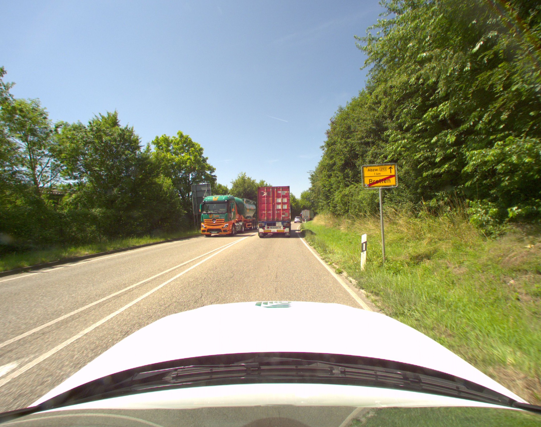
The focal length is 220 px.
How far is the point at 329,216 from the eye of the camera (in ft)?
78.8

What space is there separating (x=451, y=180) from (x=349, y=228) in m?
7.11

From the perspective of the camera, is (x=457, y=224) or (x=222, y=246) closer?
(x=457, y=224)

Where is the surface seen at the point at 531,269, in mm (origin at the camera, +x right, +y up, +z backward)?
(4860, -1031, -4122)

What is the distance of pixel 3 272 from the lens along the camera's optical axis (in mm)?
6345

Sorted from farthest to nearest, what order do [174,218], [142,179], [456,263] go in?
[174,218] > [142,179] > [456,263]

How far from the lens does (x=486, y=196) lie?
22.3ft

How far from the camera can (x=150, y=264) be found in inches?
299

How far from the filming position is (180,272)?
20.7 feet

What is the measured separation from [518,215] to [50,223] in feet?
59.8

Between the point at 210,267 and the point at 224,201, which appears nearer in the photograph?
the point at 210,267

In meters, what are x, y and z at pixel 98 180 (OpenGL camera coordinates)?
(-13.41, 2.54, -17.33)

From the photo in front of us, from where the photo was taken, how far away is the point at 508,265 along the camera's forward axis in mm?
4469

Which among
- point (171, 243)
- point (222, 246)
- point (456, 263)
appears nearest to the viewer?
point (456, 263)

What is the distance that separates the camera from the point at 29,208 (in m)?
10.4

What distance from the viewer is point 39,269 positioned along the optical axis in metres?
7.22

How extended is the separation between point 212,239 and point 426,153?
43.4 feet

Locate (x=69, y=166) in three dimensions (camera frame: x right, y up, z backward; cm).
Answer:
(-1324, 302, -1463)

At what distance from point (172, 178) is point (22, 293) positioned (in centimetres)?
2276

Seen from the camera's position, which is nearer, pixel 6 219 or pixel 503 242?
pixel 503 242

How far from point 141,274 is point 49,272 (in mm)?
3221

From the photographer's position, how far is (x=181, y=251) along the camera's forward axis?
10434 mm

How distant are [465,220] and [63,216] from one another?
1767 centimetres
